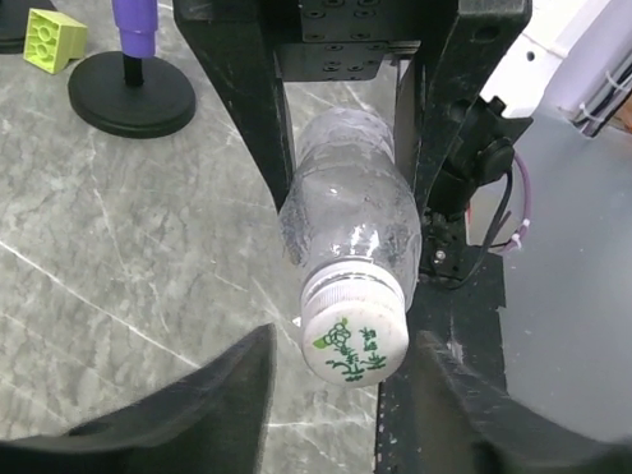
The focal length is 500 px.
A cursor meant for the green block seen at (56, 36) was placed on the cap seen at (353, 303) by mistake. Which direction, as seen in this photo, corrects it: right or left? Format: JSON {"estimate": "left"}
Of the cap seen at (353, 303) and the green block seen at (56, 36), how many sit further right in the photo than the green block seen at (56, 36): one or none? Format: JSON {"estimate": "one"}
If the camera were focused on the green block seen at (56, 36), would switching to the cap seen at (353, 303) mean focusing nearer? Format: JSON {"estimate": "yes"}
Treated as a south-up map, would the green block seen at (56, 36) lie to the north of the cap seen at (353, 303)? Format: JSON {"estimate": "no"}
